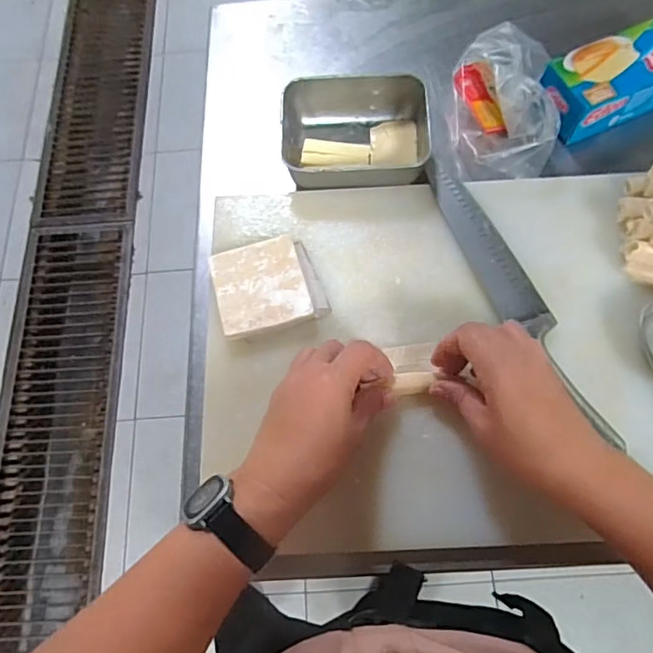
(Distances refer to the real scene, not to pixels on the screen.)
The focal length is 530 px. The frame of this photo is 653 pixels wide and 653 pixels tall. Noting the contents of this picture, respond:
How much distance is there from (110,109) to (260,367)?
1944 millimetres

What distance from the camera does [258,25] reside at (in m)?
0.604

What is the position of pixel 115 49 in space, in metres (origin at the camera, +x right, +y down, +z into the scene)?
(-0.830, -1.090, 2.089)

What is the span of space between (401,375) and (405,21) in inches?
16.53

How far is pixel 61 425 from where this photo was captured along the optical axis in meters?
1.519

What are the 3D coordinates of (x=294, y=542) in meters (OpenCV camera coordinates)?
(-0.023, 0.152, 0.374)

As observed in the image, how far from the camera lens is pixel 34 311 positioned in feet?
4.967

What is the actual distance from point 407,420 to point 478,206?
20.9 centimetres

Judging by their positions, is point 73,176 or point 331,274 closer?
point 331,274

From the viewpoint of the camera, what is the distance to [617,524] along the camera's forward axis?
1.001ft

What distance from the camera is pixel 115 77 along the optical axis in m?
2.055

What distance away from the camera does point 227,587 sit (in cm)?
29.8

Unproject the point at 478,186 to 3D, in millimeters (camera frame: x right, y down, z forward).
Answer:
(140, -129, 488)

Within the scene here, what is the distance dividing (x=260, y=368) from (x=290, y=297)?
6.3 centimetres

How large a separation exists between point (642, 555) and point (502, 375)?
0.126 meters

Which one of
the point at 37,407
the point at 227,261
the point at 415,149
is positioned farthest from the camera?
the point at 37,407

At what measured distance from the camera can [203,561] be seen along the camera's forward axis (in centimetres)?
29.5

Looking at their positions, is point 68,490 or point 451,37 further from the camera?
point 68,490

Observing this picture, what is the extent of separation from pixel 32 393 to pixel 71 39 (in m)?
1.291

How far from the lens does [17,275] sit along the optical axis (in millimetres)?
1522

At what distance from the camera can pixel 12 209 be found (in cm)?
161.5

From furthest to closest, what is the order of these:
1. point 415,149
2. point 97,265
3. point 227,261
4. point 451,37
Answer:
1. point 97,265
2. point 451,37
3. point 415,149
4. point 227,261

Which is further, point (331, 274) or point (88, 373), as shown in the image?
point (88, 373)
